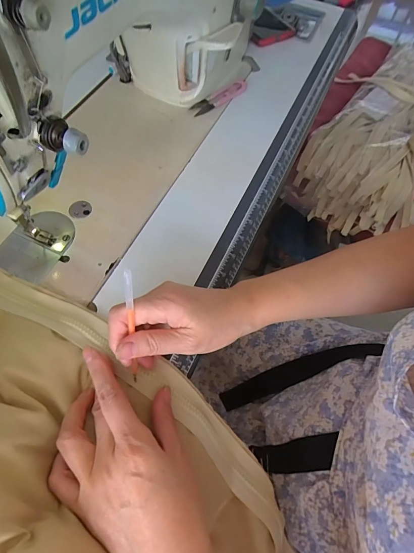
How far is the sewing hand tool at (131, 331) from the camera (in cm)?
25.1
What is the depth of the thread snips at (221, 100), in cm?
47.2
